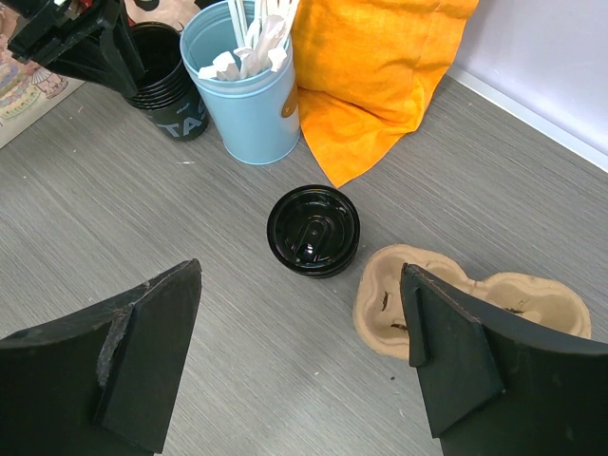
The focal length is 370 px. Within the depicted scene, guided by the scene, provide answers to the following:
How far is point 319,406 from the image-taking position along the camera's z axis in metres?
0.390

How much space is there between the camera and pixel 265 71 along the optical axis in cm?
33.8

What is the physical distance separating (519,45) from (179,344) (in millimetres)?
524

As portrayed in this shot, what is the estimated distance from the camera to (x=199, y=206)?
0.469m

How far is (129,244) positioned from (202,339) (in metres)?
0.152

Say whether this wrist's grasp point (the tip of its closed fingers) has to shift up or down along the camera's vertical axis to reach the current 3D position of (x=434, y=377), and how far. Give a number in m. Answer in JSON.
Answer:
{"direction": "down", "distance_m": 0.026}

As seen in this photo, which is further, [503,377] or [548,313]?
[548,313]

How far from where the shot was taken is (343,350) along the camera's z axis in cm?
40.6

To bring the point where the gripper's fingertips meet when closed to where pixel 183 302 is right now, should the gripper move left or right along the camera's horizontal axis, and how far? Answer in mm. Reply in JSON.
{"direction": "left", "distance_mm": 40}

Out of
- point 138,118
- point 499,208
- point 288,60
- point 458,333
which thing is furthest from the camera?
point 138,118

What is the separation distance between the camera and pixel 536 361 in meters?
0.062

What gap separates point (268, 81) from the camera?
35.1 centimetres

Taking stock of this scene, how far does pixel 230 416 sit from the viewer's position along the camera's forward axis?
15.39 inches

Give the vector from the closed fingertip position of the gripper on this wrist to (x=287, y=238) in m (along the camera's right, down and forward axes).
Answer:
(-0.015, -0.007, 0.217)

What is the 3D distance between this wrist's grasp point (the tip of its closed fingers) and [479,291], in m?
0.276

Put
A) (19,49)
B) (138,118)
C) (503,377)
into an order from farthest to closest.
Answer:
(138,118), (19,49), (503,377)

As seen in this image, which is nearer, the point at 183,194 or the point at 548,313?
the point at 548,313

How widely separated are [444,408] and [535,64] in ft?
1.651

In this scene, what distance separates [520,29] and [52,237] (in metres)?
0.629

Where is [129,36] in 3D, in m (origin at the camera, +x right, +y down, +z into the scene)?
(-0.157, -0.171, 0.329)

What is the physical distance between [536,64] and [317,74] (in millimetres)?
277

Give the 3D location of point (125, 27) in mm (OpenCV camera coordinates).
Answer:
(-156, -175, 321)

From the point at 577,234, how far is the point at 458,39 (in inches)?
10.41

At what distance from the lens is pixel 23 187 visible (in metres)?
0.491

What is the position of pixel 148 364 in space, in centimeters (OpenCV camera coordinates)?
(-4.3, 3.7, 10.1)

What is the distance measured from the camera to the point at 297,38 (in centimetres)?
40.4

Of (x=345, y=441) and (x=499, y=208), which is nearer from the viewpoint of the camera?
(x=345, y=441)
